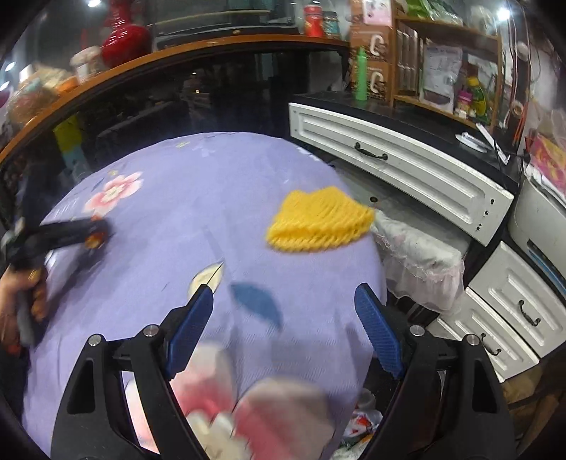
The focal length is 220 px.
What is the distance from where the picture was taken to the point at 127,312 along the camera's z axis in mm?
158

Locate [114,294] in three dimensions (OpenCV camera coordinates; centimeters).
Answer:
(-18.1, 7.0, 17.3)

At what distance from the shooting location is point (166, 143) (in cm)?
50.0

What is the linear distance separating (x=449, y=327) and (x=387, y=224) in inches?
16.22

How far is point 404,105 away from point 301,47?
0.501m

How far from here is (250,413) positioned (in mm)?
103

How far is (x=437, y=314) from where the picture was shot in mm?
540

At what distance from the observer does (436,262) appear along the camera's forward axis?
45.7cm

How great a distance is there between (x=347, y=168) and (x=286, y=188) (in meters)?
0.633

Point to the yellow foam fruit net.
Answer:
(318, 224)

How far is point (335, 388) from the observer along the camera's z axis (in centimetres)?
11.4

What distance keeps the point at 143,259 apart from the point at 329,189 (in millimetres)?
228

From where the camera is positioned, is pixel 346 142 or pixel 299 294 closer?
pixel 299 294

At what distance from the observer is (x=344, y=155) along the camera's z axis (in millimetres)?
632

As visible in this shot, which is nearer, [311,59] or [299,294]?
[299,294]

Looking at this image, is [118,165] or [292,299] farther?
[118,165]

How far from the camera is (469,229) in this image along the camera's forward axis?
37.0cm

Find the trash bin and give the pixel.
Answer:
(361, 424)

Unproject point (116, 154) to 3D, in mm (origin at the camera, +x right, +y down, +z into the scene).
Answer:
(-1043, -463, 1001)
